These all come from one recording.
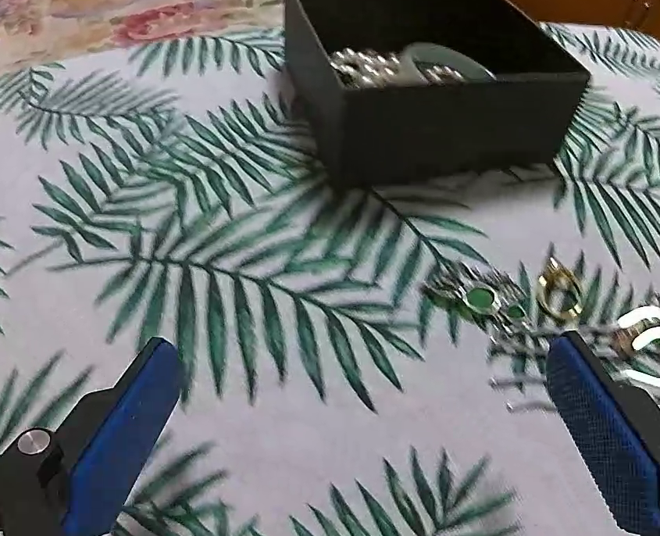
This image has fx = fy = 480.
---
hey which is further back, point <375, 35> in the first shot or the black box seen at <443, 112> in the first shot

Point <375, 35> in the first shot

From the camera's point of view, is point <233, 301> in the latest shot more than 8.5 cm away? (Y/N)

Y

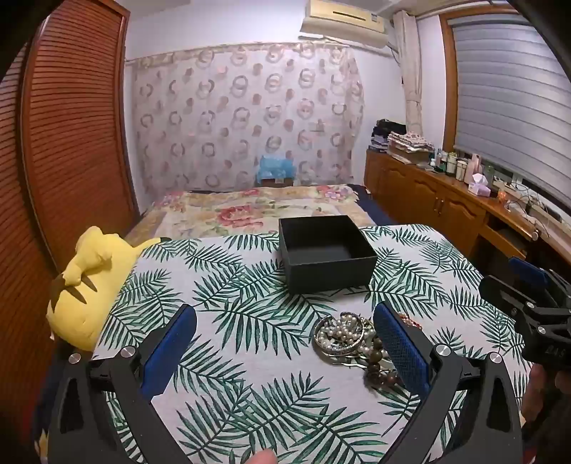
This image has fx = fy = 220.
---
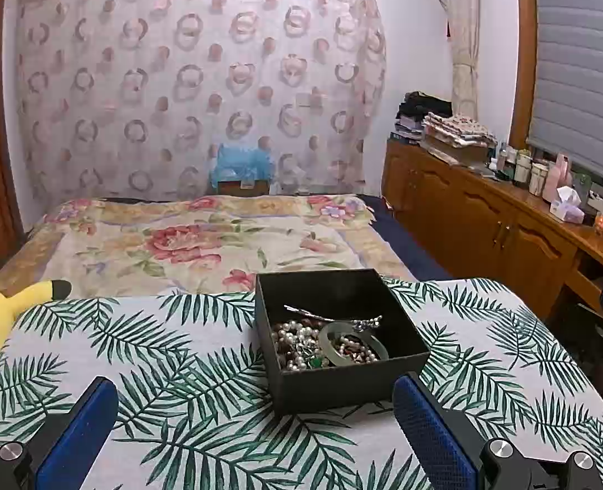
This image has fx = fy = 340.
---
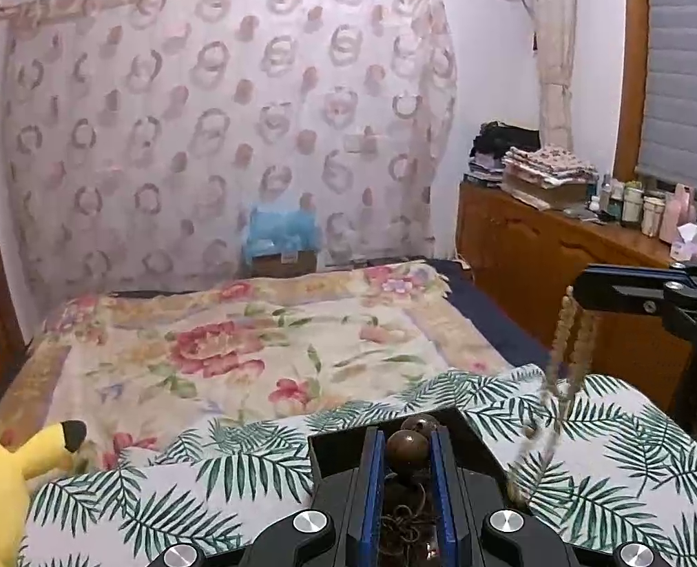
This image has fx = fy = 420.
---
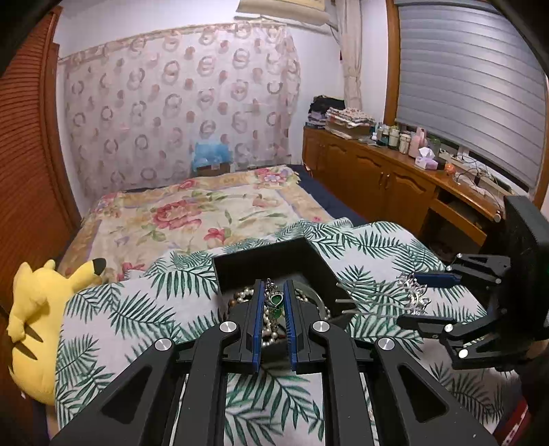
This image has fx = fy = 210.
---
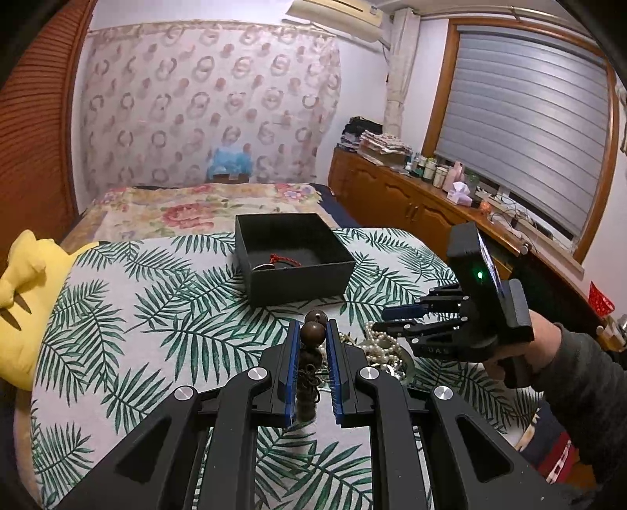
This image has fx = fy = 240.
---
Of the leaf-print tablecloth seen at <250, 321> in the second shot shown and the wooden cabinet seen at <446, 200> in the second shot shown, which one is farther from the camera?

The wooden cabinet

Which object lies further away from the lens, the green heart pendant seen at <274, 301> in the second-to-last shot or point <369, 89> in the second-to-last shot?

Point <369, 89> in the second-to-last shot

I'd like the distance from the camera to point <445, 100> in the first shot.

Approximately 18 cm

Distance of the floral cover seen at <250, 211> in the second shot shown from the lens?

Approximately 123 cm

